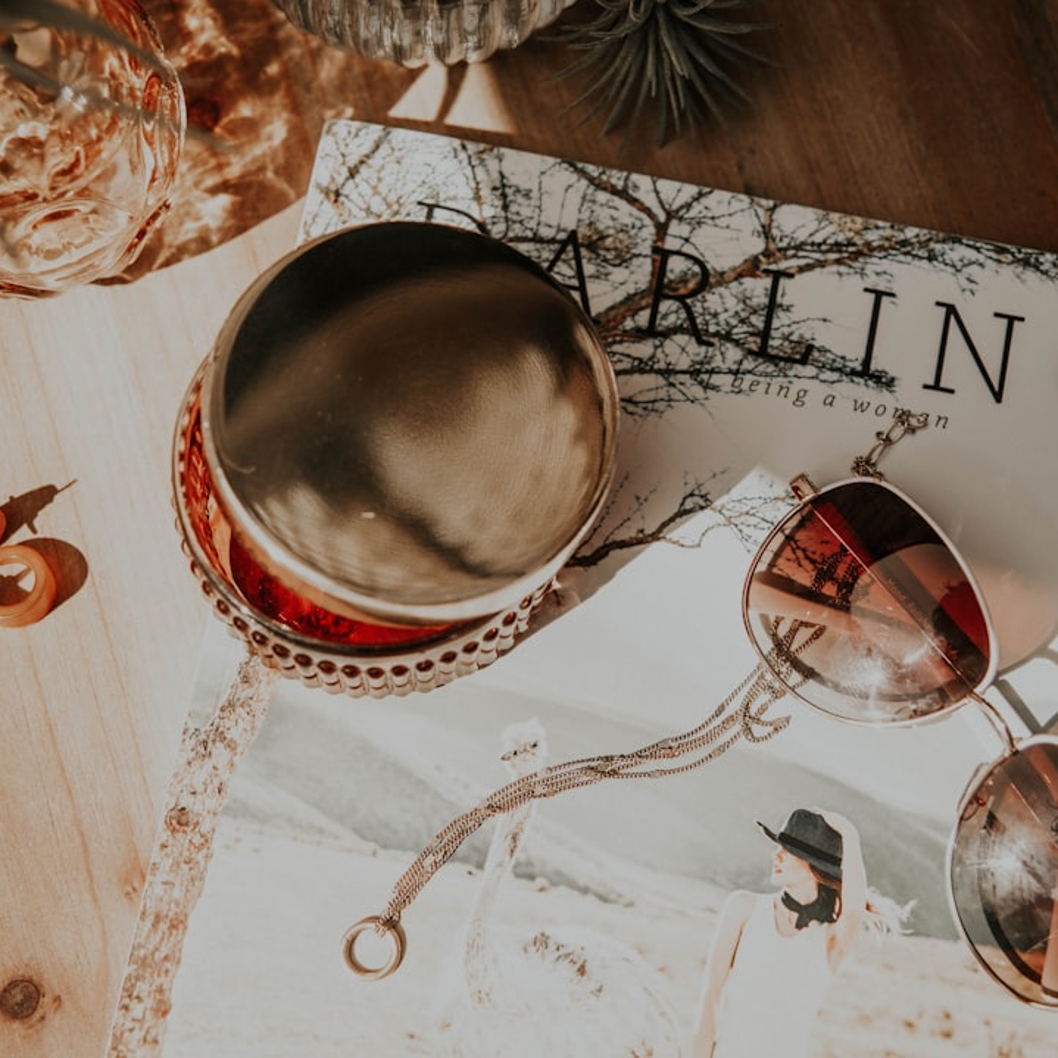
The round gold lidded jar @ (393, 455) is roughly 9.2 cm across.
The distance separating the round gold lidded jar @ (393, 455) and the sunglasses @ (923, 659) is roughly 14.3 cm.
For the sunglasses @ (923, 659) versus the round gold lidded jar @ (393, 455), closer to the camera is the round gold lidded jar.
